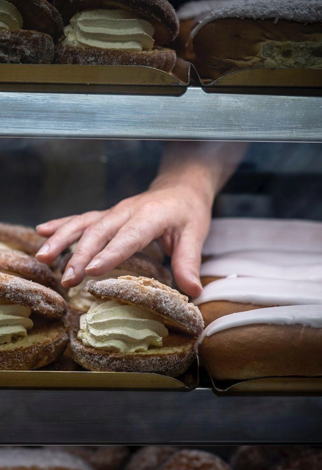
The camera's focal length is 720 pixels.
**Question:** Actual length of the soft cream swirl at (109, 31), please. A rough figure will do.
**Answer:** 6 cm

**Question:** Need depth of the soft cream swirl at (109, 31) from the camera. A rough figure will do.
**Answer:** 50 cm

